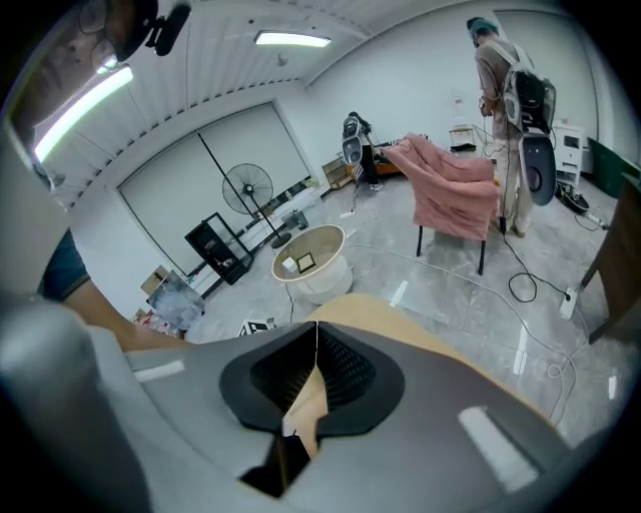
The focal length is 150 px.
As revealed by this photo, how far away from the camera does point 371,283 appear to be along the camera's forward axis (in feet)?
3.84

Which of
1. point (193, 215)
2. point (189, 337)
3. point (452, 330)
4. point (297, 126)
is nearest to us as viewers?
point (452, 330)

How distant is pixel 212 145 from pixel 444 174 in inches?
139.94

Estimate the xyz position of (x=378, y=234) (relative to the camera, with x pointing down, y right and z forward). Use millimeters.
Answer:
(-204, 634, 1582)

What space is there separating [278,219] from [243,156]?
59.41 inches

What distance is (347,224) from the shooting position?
204.0 cm

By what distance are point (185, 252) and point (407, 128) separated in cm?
489.2

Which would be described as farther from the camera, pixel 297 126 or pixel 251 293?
pixel 297 126

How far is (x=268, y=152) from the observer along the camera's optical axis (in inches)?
111.71

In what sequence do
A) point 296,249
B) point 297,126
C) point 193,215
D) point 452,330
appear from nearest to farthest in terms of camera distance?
1. point 452,330
2. point 296,249
3. point 193,215
4. point 297,126

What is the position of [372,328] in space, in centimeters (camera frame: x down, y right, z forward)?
(25.8, 18.1, 47.9)

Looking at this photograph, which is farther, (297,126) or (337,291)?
(297,126)

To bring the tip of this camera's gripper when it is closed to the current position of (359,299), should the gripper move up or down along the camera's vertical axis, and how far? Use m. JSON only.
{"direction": "down", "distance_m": 0.132}

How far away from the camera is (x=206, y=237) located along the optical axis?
2.06m

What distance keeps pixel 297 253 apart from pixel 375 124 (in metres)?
3.32

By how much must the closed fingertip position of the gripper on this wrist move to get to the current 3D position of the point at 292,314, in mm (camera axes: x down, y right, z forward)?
(499, -238, 1210)

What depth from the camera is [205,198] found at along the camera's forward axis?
2349 mm

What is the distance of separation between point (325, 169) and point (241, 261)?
285.2 cm

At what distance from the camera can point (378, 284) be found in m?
1.13

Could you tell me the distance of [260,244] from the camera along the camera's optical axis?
9.807 feet

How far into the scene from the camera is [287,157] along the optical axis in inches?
122.21

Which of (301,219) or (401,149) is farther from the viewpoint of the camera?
(301,219)

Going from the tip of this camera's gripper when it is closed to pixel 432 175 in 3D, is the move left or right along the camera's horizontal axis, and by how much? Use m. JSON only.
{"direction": "right", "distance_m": 0.625}

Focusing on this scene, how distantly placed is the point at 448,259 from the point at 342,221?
147.1 centimetres

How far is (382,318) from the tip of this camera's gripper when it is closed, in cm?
47.7

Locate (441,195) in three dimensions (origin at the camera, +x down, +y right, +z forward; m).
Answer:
(-0.328, 0.688, 0.694)

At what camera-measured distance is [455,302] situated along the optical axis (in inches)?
28.95
